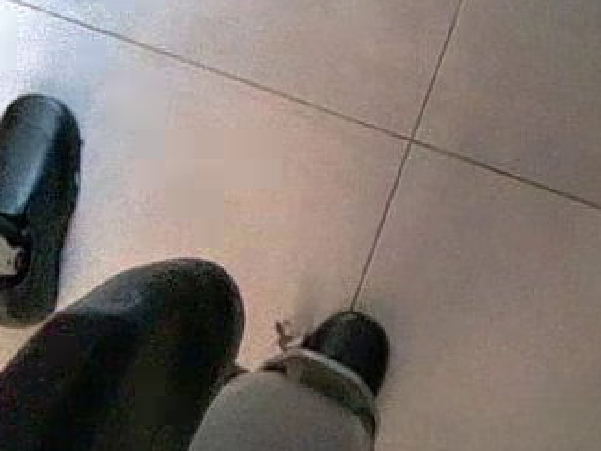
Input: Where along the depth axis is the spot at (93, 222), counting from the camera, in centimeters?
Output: 65.5 cm, roughly.
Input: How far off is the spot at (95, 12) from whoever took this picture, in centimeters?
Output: About 65.4 cm.
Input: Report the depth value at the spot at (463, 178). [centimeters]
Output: Somewhere near 60.9 cm.
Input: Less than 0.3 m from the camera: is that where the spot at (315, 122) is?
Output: no
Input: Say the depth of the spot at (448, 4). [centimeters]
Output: 60.8 cm.
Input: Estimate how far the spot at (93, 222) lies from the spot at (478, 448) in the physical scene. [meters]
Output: About 0.375 m.
